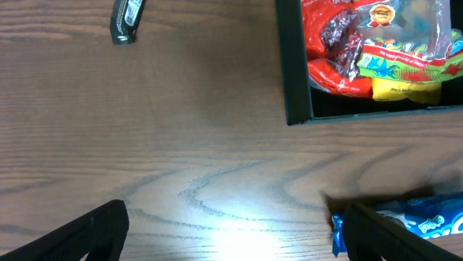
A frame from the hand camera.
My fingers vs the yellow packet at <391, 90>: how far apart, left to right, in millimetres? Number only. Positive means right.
175
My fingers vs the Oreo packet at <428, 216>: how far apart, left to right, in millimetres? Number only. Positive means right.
220
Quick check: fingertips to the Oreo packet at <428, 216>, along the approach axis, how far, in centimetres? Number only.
12.3
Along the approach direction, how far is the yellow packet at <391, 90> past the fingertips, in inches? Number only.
7.1
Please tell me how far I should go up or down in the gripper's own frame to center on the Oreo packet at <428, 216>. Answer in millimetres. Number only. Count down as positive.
129
